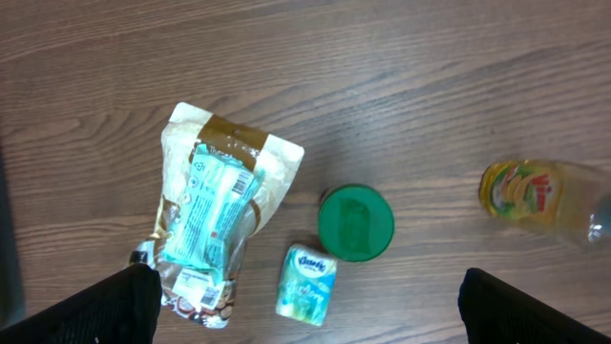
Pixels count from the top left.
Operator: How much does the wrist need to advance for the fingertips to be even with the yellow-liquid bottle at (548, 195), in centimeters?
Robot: I'd say 13.0 centimeters.
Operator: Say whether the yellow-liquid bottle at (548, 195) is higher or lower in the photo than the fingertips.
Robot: The yellow-liquid bottle at (548, 195) is higher in the photo.
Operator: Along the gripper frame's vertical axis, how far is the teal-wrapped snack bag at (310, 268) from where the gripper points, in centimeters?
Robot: It's 16.1 centimeters down.
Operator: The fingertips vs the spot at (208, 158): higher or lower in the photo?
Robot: The fingertips are lower in the photo.
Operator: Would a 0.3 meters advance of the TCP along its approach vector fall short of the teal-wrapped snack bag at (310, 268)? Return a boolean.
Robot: false
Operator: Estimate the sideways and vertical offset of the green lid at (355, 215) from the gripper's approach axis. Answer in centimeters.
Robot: To center the green lid at (355, 215) on the tool axis, the gripper moves 4.2 centimeters right and 7.6 centimeters down.
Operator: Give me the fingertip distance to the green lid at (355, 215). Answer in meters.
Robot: approx 0.172 meters
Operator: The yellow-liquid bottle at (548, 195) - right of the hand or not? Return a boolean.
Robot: true
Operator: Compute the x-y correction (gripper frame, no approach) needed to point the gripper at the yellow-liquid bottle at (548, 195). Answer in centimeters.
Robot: The gripper should go 18.3 centimeters right and 4.5 centimeters down.
